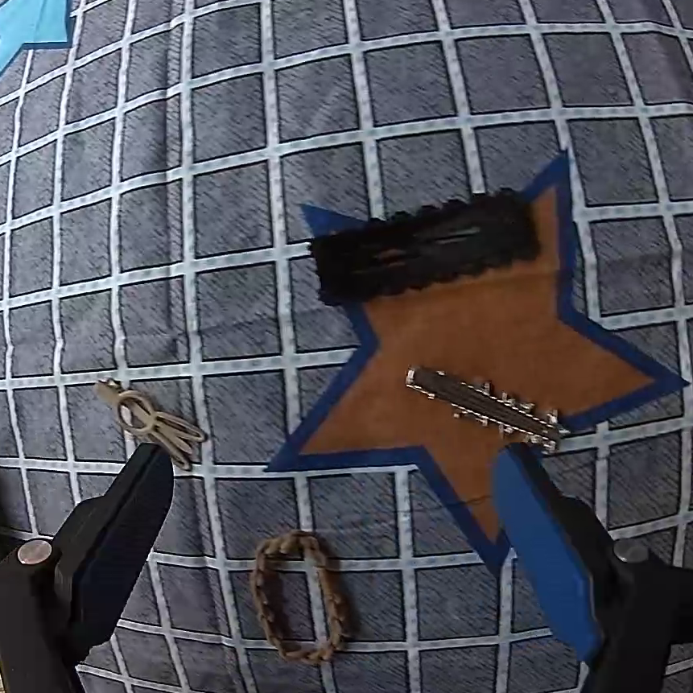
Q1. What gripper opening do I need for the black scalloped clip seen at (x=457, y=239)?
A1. Roughly 27 mm.

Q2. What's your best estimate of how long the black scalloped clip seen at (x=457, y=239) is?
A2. Roughly 84 mm.

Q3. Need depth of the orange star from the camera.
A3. Roughly 175 mm.

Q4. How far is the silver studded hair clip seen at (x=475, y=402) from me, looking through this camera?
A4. Roughly 174 mm.

